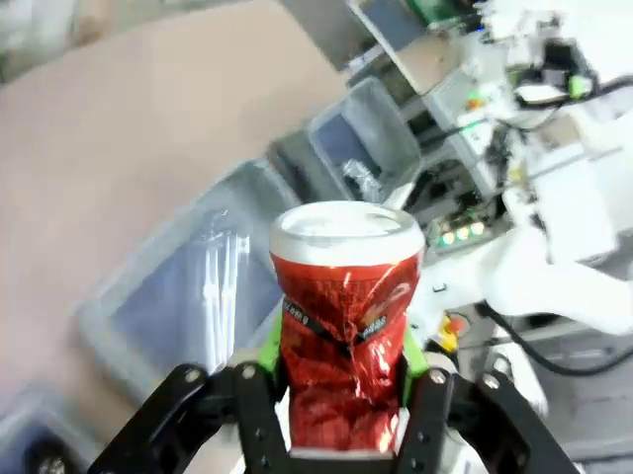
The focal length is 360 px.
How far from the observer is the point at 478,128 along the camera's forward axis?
1565 millimetres

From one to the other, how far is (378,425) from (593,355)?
3.072m

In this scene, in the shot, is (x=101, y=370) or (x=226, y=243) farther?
(x=226, y=243)

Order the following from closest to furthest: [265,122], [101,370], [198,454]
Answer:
[101,370] → [198,454] → [265,122]

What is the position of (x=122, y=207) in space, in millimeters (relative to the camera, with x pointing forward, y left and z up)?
(413, 249, 44)

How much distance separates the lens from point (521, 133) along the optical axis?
2.225 metres

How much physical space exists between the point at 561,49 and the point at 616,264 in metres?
3.056

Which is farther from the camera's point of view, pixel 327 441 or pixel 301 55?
pixel 301 55

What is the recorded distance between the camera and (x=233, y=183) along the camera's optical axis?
484 mm

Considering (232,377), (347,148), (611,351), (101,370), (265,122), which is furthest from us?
(611,351)

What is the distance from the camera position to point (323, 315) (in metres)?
0.107

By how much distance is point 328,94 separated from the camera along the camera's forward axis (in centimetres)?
74.7

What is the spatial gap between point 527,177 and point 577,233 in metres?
0.381

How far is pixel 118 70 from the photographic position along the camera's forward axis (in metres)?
0.443

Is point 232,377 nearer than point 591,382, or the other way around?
point 232,377

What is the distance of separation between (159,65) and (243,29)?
9.15 inches

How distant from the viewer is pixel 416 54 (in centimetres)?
157.2

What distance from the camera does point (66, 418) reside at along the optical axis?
0.283 meters

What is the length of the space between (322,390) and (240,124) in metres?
0.533

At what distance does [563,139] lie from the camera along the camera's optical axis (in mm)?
1969

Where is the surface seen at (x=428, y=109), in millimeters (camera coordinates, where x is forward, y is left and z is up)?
(1581, -538, 638)

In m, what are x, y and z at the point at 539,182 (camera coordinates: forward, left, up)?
(1.550, -1.125, 0.303)

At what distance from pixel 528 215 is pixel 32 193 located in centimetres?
199.9
